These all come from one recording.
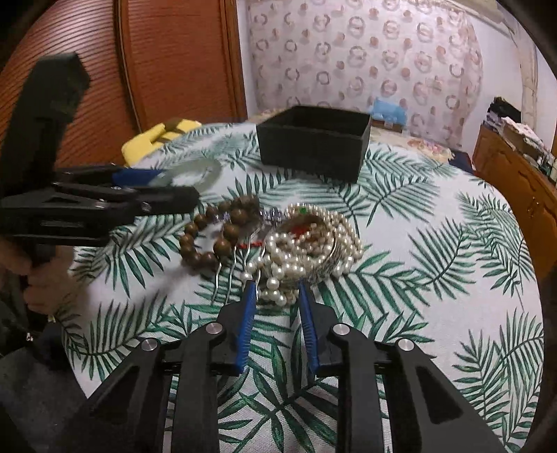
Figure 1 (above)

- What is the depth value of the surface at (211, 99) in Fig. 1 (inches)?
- 41.2 inches
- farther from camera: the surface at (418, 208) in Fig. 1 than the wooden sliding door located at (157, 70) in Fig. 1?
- no
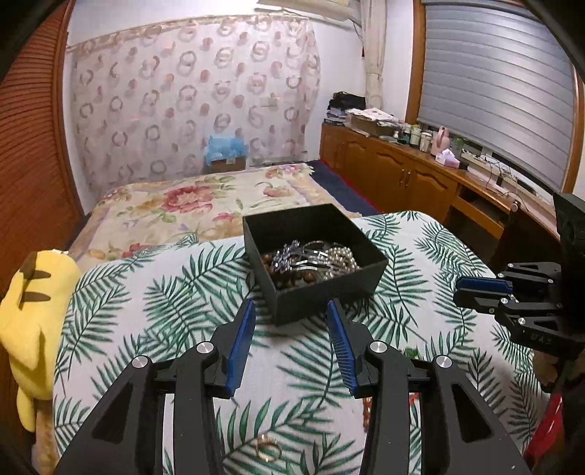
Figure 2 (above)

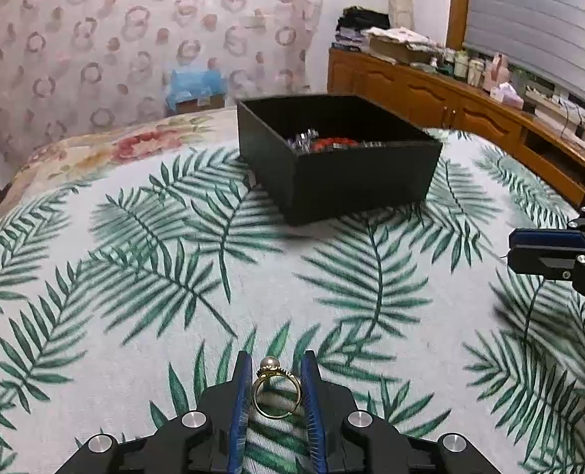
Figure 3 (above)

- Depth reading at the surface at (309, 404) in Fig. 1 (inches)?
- 3.6 inches
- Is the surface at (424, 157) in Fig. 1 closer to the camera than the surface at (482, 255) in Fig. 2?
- yes
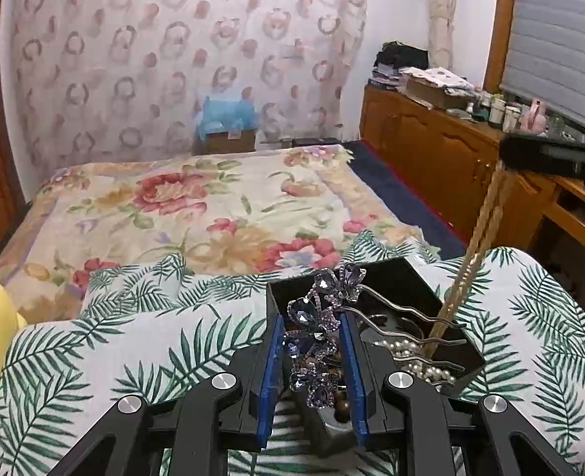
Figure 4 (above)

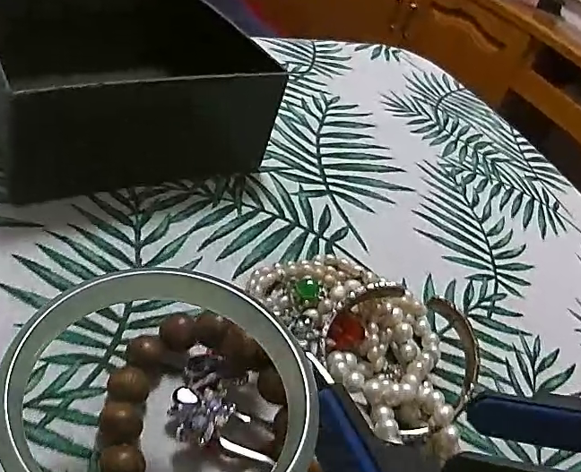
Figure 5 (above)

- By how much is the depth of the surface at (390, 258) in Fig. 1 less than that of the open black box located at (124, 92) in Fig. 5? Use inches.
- 1.8 inches
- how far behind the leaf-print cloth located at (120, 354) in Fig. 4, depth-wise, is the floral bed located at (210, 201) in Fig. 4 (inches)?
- 30.3 inches
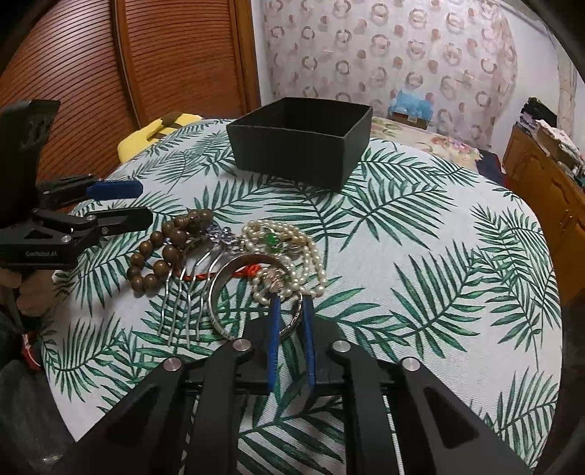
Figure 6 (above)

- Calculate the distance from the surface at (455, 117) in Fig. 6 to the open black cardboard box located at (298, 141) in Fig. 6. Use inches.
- 80.6 inches
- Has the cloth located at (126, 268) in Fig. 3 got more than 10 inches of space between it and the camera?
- no
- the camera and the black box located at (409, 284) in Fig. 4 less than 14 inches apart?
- yes
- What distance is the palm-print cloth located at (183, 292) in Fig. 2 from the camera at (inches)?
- 9.5 inches
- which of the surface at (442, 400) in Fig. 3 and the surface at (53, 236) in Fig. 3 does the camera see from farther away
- the surface at (53, 236) in Fig. 3
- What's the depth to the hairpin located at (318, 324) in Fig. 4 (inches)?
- 4.7 inches
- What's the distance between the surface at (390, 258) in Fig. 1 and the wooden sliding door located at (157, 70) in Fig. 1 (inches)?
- 44.3 inches
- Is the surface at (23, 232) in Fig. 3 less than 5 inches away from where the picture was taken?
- no
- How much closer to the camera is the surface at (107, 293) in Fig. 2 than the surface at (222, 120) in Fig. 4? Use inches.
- 62.7 inches
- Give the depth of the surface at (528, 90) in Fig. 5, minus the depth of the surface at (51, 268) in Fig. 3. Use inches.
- 42.5 inches
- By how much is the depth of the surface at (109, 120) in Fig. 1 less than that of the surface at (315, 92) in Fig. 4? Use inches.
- 53.1 inches
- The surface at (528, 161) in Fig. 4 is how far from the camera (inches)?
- 4.2 inches
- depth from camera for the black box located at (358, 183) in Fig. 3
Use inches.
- 8.2 inches
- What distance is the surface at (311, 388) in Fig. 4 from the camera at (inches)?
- 4.4 inches
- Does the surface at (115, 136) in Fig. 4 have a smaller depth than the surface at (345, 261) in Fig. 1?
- no
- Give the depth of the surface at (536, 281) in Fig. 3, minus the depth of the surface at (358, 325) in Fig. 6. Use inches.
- 2.5 inches
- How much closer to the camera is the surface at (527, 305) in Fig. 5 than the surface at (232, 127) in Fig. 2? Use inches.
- 58.8 inches
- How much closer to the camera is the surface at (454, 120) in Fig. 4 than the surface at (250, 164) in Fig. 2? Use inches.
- 25.1 inches
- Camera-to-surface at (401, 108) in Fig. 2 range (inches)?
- 61.8 inches
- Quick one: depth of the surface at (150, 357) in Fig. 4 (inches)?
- 9.1 inches
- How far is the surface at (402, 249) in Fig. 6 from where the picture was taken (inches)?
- 6.2 inches
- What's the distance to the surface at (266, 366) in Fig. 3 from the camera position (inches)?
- 4.7 inches
